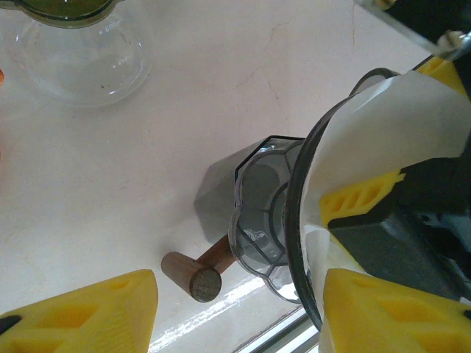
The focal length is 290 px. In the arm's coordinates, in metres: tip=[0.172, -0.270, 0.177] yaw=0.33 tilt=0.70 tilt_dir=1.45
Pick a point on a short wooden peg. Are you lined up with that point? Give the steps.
Short wooden peg: at (193, 276)
Going straight down, the gripper lands at: (188, 256)
Offset right in the image ~ -0.002 m
Offset up in the image ~ -0.009 m
Image right, in the arm's axes = (cos(yaw), sin(yaw)) = (cos(0.33), sin(0.33)) = (0.946, 0.324)
Image up, in the arm's axes = (-sin(yaw), cos(yaw)) = (-0.324, 0.946)
Move = offset right * image right + offset up * image up = -0.002 * (0.946, 0.324) + (-0.009) * (-0.324, 0.946) = (0.001, -0.009) m
Goal = tip + move = (0.172, -0.270) + (0.001, -0.009) = (0.173, -0.279) m
Distance to move = sqrt(0.001**2 + (-0.009)**2) = 0.009 m
Lined up (within 0.02 m)? 0.009 < 0.02, so yes
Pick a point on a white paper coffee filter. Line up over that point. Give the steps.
White paper coffee filter: at (401, 125)
Going straight down, the gripper lands at: (188, 256)
Offset right in the image ~ 0.060 m
Offset up in the image ~ 0.055 m
Image right, in the arm's axes = (cos(yaw), sin(yaw)) = (cos(0.33), sin(0.33)) = (0.946, 0.324)
Image up, in the arm's axes = (-sin(yaw), cos(yaw)) = (-0.324, 0.946)
Move = offset right * image right + offset up * image up = 0.060 * (0.946, 0.324) + 0.055 * (-0.324, 0.946) = (0.039, 0.071) m
Goal = tip + move = (0.172, -0.270) + (0.039, 0.071) = (0.211, -0.199) m
Distance to move = sqrt(0.039**2 + 0.071**2) = 0.081 m
Lined up already (within 0.02 m)? 0.081 >= 0.02, so no
